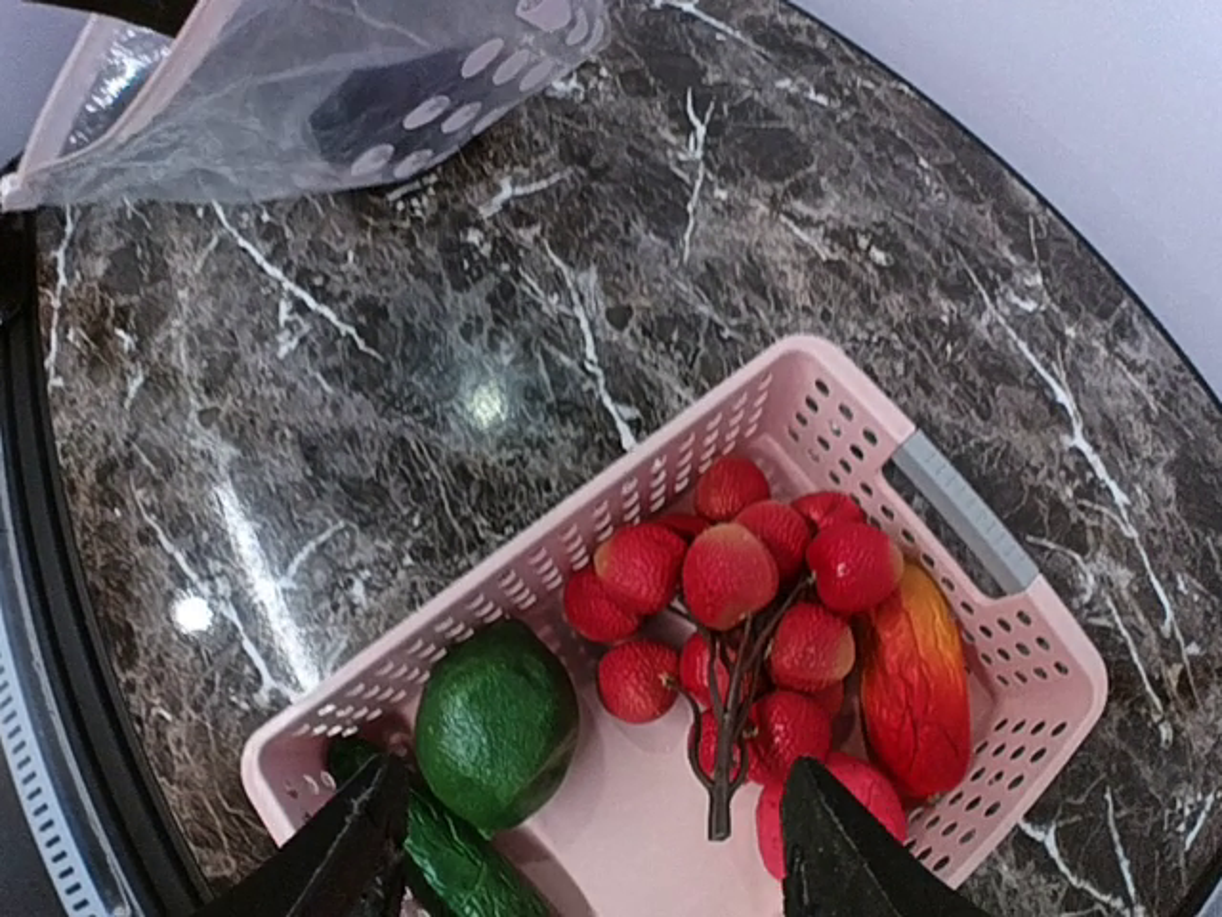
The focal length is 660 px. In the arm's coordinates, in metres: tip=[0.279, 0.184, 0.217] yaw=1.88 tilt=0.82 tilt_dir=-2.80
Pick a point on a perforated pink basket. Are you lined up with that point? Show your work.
Perforated pink basket: at (617, 845)
Going straight down, the gripper lands at: (610, 736)
Offset right in the image ≈ 0.003 m
Offset up in the image ≈ -0.052 m
Image right, in the arm's axes = (cos(yaw), sin(yaw)) = (cos(1.88), sin(1.88)) = (-0.304, 0.953)
Image up, in the arm's axes = (-sin(yaw), cos(yaw)) = (-0.953, -0.304)
Move = offset right × image right + offset up × image up = 0.003 × (-0.304, 0.953) + (-0.052) × (-0.953, -0.304) = (0.049, 0.019) m
New position = tip + move = (0.279, 0.184) + (0.049, 0.019) = (0.328, 0.203) m
Length of the move = √(0.049² + 0.019²) = 0.053 m
Lined up (within 0.02 m)? 0.053 ≥ 0.02, so no
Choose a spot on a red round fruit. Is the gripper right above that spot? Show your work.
Red round fruit: at (638, 673)
Going straight down, the gripper lands at: (610, 736)
Offset right in the image ≈ 0.012 m
Offset up in the image ≈ 0.029 m
Image right, in the arm's axes = (cos(yaw), sin(yaw)) = (cos(1.88), sin(1.88)) = (-0.304, 0.953)
Image up, in the arm's axes = (-sin(yaw), cos(yaw)) = (-0.953, -0.304)
Move = offset right × image right + offset up × image up = 0.012 × (-0.304, 0.953) + 0.029 × (-0.953, -0.304) = (-0.031, 0.003) m
New position = tip + move = (0.279, 0.184) + (-0.031, 0.003) = (0.248, 0.187) m
Length of the move = √((-0.031)² + 0.003²) = 0.031 m
Lined up (within 0.02 m)? 0.031 ≥ 0.02, so no
